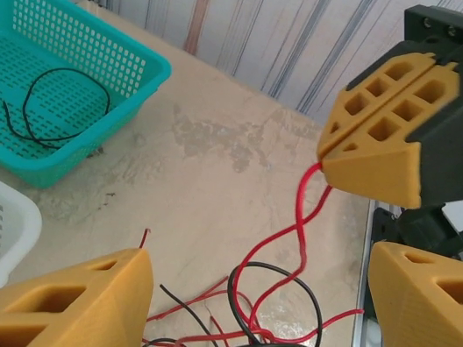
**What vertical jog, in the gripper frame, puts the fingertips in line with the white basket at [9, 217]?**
The up/down move of the end effector in its own frame that lines it up with the white basket at [9, 217] is 5 inches down.

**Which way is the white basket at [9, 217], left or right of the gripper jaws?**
The lateral correction needed for the white basket is to the left.

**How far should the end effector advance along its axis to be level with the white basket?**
Projected onto the approach axis, the distance from the fingertips to the white basket comes to 7 inches.

